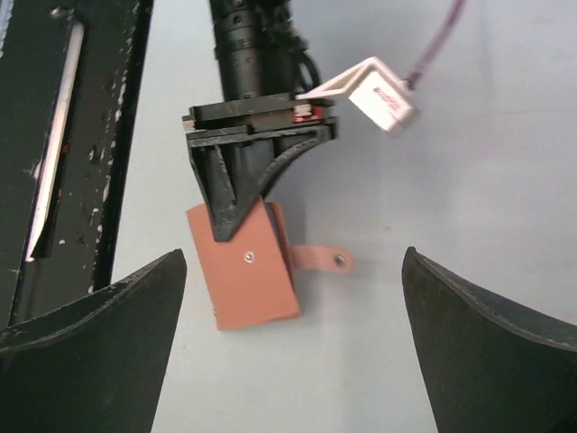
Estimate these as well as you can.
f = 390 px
Say the depth of the spot at pixel (159, 188). Tell me briefly. Answer: The camera is 36.0 cm from the spot at pixel (159, 188).
Which is farther from the spot the photo was taken from, the spot at pixel (6, 254) or the spot at pixel (463, 344)? Tell me briefly. Answer: The spot at pixel (6, 254) is the farther one.
Give an estimate of the distance between the spot at pixel (463, 344) and the spot at pixel (211, 90). Tell me briefly. Answer: It's about 35.3 cm.
What's the z-distance of the spot at pixel (355, 147) from the camera? Tell me briefly. Answer: Roughly 38.3 cm.
what's the real distance the spot at pixel (355, 147) to the spot at pixel (370, 35)
Tell me briefly. Answer: Looks like 13.1 cm.
I'm wondering how far the spot at pixel (6, 254) is from the spot at pixel (159, 188). Tell me briefly. Answer: Around 13.7 cm.
